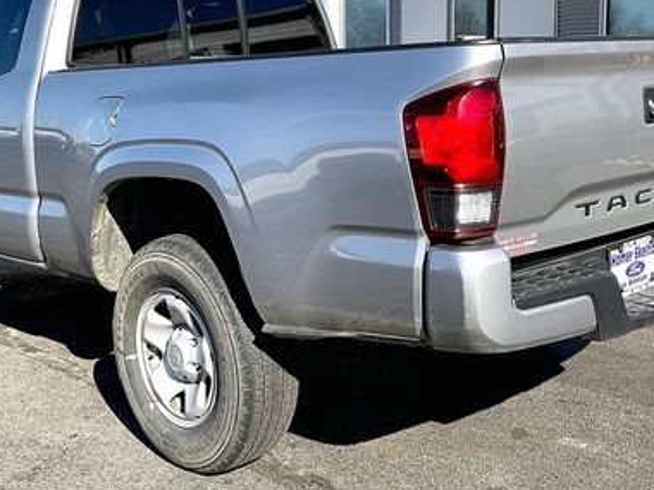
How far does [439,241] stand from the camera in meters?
2.89

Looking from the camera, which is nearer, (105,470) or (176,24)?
(105,470)

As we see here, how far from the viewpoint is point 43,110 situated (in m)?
4.22

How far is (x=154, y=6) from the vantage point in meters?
4.68

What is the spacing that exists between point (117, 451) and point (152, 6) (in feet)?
7.06

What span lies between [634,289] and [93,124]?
224 cm

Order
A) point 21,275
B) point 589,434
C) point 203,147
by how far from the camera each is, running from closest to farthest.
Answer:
point 203,147
point 589,434
point 21,275

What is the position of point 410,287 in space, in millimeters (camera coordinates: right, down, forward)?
(254, 130, 2920)

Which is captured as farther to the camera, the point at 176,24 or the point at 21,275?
the point at 21,275

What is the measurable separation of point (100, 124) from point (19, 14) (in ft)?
3.61

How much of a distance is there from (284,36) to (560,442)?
2.64m

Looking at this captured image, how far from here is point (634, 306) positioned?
3458 millimetres

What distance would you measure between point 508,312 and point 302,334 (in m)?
0.75

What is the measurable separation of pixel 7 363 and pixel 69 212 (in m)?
1.34

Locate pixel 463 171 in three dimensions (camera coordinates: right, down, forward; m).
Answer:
(0.41, -0.22, 2.83)

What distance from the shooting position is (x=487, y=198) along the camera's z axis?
287 cm

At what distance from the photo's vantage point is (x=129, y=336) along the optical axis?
3942mm

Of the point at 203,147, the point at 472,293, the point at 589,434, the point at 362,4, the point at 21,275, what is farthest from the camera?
the point at 362,4

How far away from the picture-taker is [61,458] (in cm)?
388

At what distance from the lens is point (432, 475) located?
12.0 ft

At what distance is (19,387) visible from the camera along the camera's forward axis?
4707 mm

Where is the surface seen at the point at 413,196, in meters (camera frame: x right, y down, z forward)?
(0.26, -0.15, 2.86)
